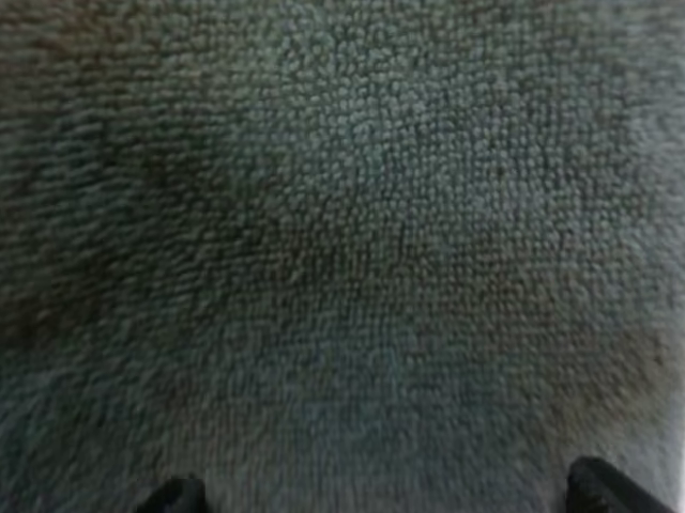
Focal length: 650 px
the surface at (x=461, y=76) distance from viewpoint: 10.6cm.
the surface at (x=515, y=241) observed depth: 11.2cm.
distance camera to the surface at (x=61, y=413): 10.9cm.
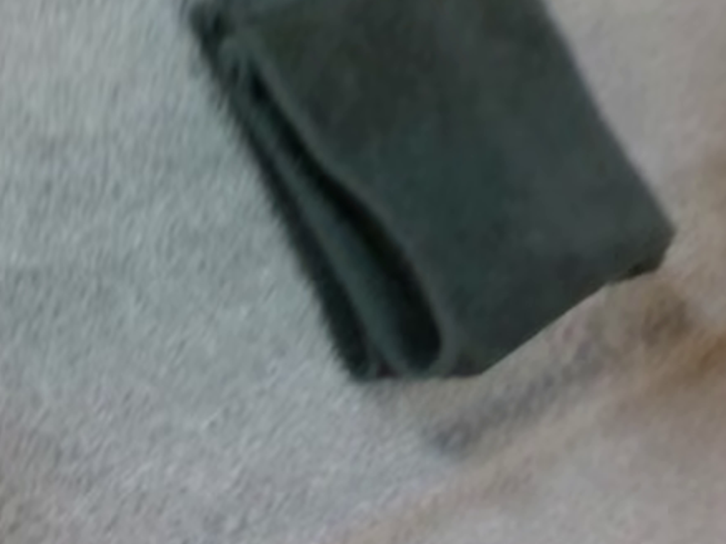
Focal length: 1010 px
the surface at (x=280, y=352) distance from viewpoint: 27.6cm.
the surface at (x=438, y=302) observed depth: 29.6cm.
distance camera to the surface at (x=65, y=486): 23.3cm.
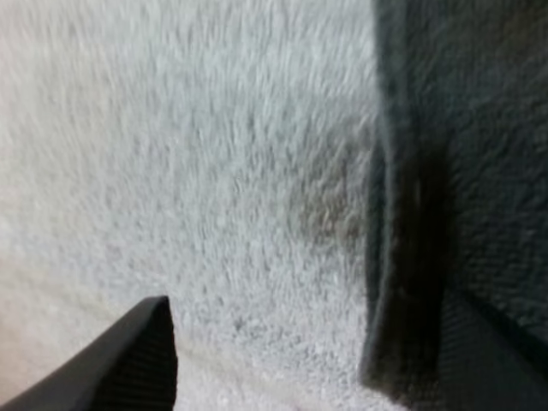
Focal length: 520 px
the surface at (x=8, y=364) distance from viewpoint: 32.0cm.
the surface at (x=20, y=372) observed depth: 31.5cm.
distance camera to the surface at (x=6, y=134): 24.9cm.
